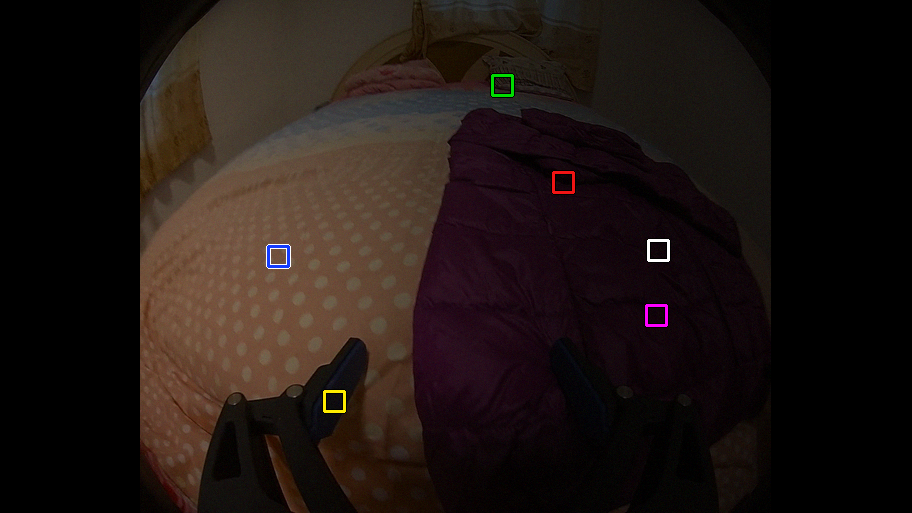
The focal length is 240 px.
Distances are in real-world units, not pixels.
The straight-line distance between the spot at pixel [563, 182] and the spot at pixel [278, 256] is 26.1 cm.
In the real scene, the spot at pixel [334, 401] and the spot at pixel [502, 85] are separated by 162.8 cm, point to point.
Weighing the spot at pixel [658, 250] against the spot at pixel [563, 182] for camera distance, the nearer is the spot at pixel [658, 250].
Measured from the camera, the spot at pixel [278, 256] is 15.5 cm away.
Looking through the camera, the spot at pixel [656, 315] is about 10.3 cm away.
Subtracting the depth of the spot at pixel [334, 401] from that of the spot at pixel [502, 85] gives 107.1 cm.
